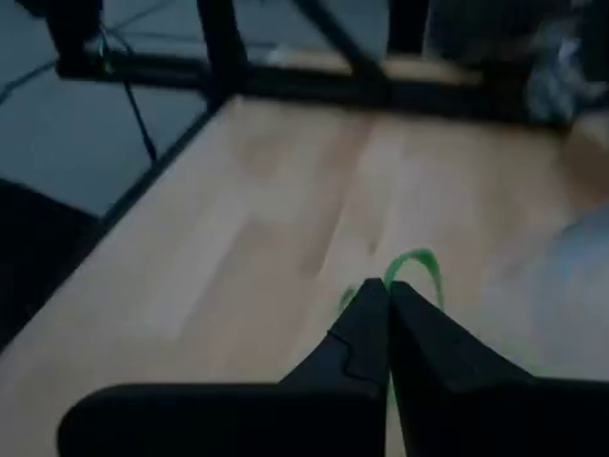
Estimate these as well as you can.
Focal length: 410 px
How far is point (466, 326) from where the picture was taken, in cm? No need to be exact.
around 30 centimeters

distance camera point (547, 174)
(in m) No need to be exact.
around 0.42 meters

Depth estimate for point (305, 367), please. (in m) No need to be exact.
around 0.06 meters

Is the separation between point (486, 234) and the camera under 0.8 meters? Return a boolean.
true

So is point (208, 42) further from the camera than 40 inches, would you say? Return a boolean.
false

